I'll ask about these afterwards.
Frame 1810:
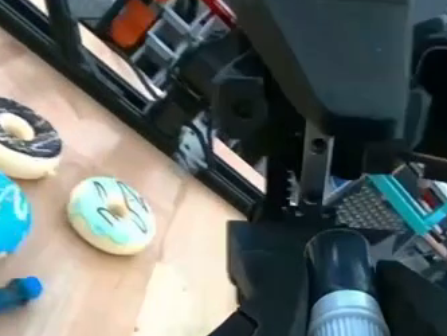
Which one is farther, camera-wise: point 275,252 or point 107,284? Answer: point 107,284
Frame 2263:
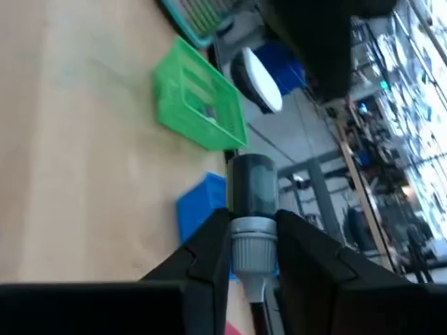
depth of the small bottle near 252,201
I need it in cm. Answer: 10.3cm
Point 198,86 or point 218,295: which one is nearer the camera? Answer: point 218,295
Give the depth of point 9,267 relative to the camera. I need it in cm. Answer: 19.1cm
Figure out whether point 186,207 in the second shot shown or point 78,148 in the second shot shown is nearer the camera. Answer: point 78,148 in the second shot shown
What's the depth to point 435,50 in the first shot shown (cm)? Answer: 14.8cm
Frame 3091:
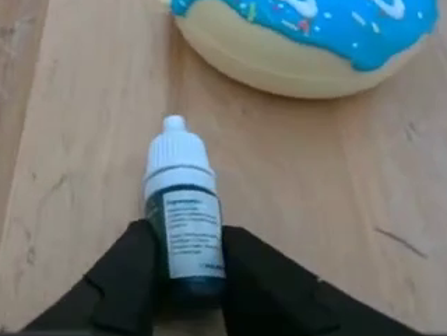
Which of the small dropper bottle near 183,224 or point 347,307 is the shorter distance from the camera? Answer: point 347,307
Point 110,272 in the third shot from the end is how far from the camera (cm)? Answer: 39.8cm
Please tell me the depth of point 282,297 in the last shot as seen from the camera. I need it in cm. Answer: 7.2cm
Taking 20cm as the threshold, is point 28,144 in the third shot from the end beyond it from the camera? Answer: yep
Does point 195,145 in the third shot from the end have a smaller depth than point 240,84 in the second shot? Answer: yep
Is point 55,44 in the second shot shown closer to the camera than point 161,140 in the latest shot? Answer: nope
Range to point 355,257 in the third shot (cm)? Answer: 12.0cm
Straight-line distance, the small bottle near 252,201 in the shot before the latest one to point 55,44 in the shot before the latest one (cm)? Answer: 27.8cm
